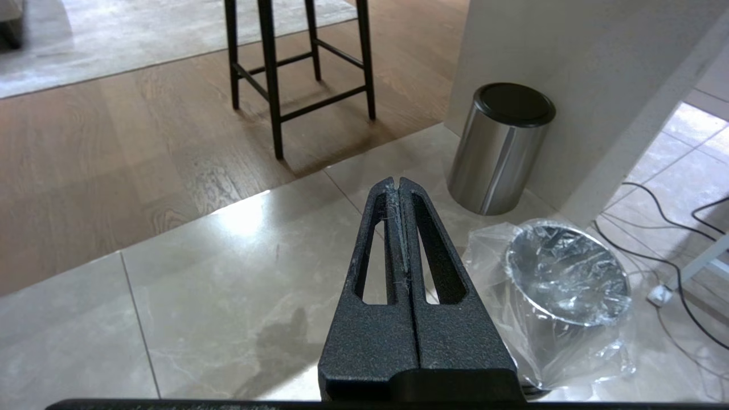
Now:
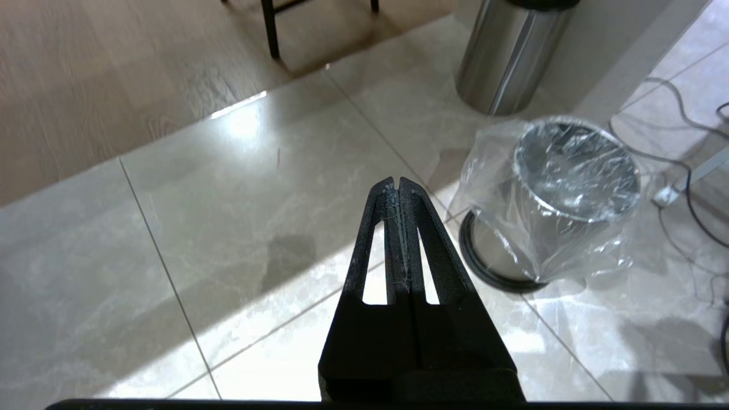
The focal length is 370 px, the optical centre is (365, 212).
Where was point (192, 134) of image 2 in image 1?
[194, 228]
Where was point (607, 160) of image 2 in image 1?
[595, 262]
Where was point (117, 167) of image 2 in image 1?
[117, 260]
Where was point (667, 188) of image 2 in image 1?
[660, 286]
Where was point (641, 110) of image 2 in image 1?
[623, 210]
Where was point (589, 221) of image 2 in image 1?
[585, 325]
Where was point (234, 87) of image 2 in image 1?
[239, 185]
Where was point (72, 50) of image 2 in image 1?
[91, 150]
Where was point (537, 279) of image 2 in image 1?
[540, 386]
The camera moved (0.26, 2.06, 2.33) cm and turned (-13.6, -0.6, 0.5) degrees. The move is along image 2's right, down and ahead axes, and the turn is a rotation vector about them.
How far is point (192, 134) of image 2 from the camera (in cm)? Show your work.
Match in image 1: (194, 228)
Lens distortion: small
With the camera's turn undone = (194, 228) rotated by (13.6, 0.6, -0.5) degrees = (195, 141)
Parallax in y = 141 - 134 = 7 px, too small to triangulate
Estimated depth ≈ 103.5 cm
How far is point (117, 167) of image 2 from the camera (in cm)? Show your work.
Match in image 1: (117, 260)
Lens distortion: small
With the camera's turn undone = (117, 260) rotated by (13.6, 0.6, -0.5) degrees = (123, 174)
Parallax in y = 174 - 167 = 7 px, too small to triangulate
Estimated depth ≈ 97.5 cm
